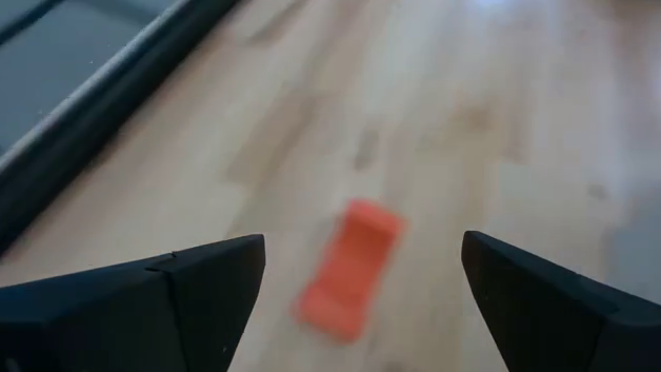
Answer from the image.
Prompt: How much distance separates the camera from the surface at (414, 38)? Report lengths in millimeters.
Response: 288 mm

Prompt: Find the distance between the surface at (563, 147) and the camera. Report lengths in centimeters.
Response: 24 cm

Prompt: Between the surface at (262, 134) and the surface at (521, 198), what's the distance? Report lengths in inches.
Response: 7 in

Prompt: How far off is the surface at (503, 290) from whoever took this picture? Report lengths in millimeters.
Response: 83 mm

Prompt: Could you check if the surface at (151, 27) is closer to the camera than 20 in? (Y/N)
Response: Y

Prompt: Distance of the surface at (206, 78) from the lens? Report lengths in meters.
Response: 0.24 m

